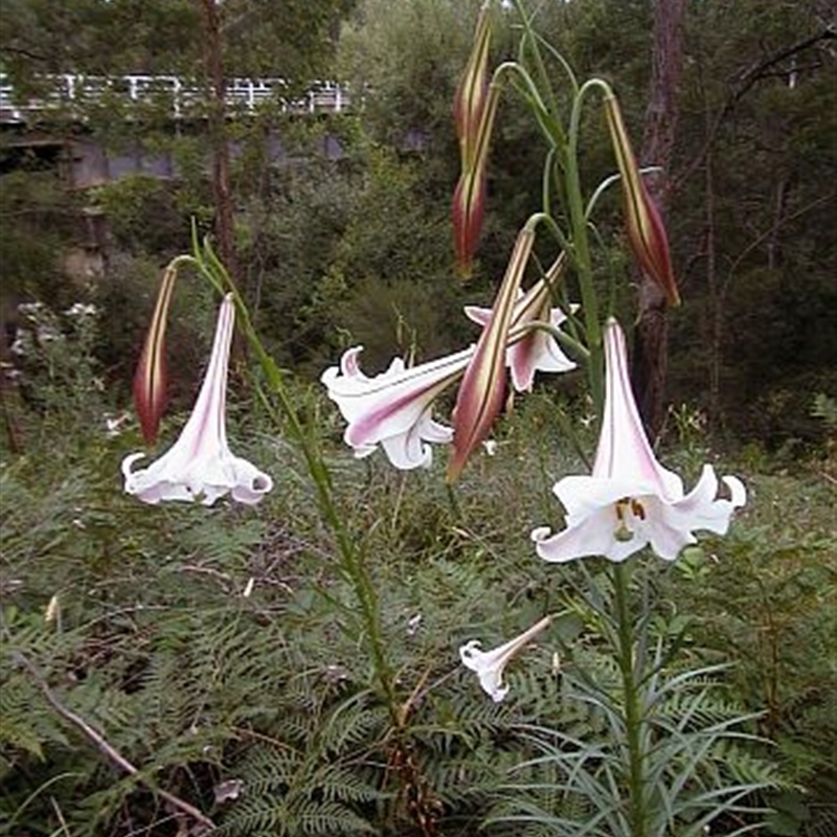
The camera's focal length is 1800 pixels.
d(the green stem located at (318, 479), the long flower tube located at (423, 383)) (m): 0.224
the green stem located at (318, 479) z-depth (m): 1.331
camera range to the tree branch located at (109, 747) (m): 1.470
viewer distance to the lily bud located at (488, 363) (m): 1.059
